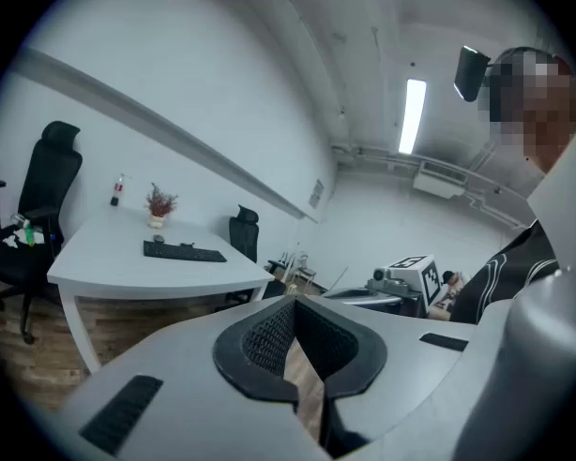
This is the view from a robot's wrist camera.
Taking depth into account, what's the distance between pixel column 329, row 183 and pixel column 278, row 220? Say it as you would aloud. Answer: One hundred seventy centimetres
Does this frame include the potted plant? True or false? Answer: True
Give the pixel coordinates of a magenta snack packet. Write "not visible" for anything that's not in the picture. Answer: not visible
From this vantage point, how far off is pixel column 400, row 258? Say it as you would aloud. Answer: Two hundred thirty-eight centimetres
